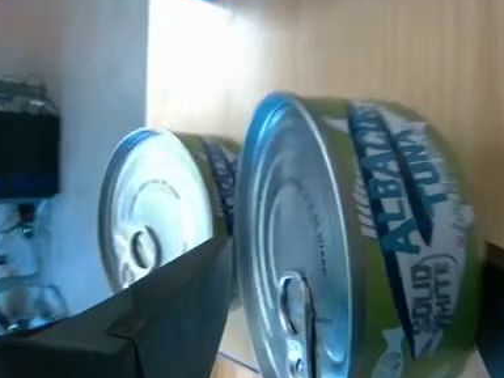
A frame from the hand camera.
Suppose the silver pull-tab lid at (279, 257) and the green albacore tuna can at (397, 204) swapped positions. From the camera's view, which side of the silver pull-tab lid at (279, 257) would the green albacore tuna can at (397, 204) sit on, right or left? left
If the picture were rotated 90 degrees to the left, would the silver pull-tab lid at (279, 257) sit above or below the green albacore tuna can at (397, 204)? below
